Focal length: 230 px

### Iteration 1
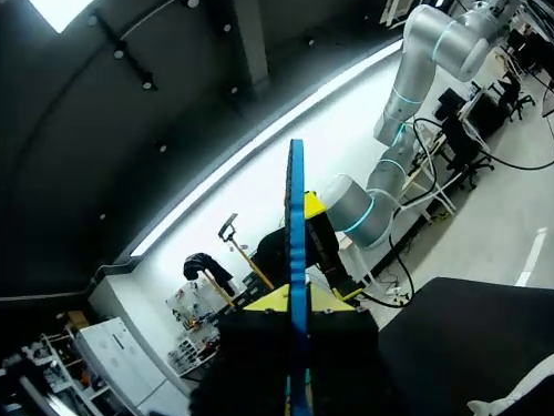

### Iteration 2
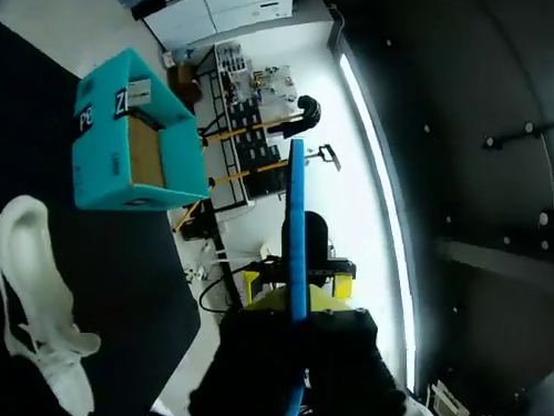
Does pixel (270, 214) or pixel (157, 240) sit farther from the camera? pixel (270, 214)
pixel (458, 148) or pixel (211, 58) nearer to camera pixel (458, 148)
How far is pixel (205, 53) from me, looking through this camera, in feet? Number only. 9.1
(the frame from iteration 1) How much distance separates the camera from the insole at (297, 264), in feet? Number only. 0.3
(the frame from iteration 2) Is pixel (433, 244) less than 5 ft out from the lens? no
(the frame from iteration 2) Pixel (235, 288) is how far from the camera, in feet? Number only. 11.0
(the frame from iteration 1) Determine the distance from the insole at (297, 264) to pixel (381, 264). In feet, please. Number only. 11.0
